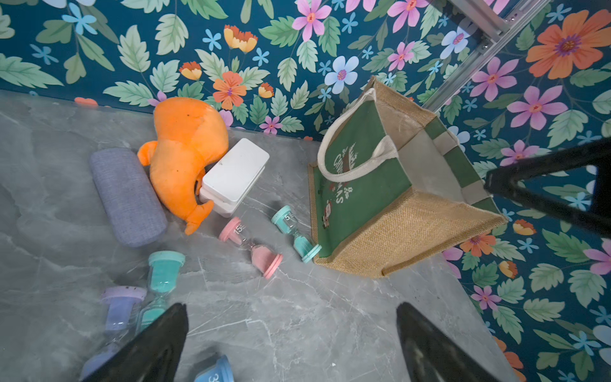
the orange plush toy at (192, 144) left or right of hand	Left
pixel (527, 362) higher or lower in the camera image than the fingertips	Lower
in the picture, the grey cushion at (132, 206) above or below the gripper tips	Above
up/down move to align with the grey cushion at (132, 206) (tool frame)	Down 5.9 cm
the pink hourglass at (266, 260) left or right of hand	Left
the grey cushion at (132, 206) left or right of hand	Left
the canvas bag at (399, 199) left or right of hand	Right
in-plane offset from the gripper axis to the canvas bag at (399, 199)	Right 13.0 cm and down 4.0 cm
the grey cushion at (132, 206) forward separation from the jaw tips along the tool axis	18.9 cm
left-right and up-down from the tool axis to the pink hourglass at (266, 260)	Left 4.6 cm and down 15.8 cm
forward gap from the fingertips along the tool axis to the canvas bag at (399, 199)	17.0 cm
